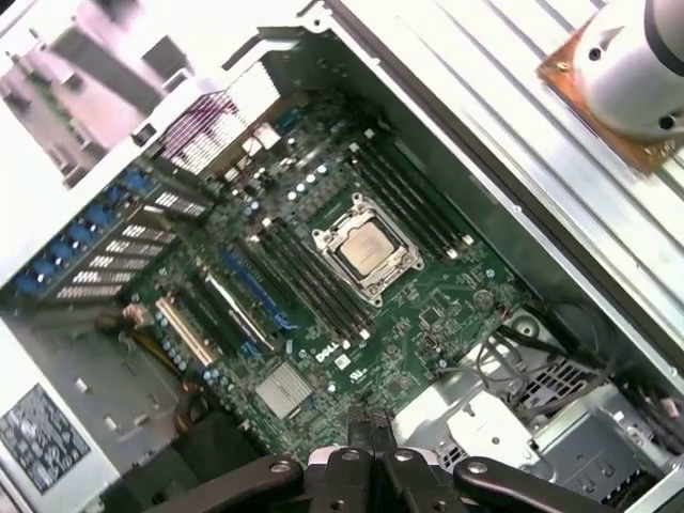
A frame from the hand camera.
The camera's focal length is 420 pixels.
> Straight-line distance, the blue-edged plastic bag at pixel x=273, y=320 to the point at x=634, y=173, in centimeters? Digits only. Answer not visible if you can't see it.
not visible
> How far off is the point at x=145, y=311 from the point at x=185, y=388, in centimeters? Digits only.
9.3
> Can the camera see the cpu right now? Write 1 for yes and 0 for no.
1
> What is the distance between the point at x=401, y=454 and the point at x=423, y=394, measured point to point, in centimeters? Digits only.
33.9
